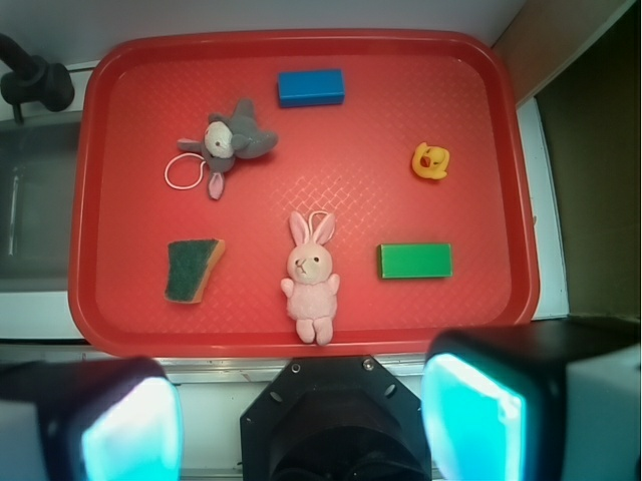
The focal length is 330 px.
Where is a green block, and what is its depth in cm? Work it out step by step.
Position in the image: (402, 261)
Opposite edges: (379, 261), (451, 261)
Span in the image = 451 − 379 = 72 px
True span ≈ 6.3 cm
Distance = focal length × true span / span in the image = 330 × 6.3 / 72 = 28.9 cm
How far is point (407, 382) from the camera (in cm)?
28.6
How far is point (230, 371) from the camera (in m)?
0.289
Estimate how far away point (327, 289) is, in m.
0.269
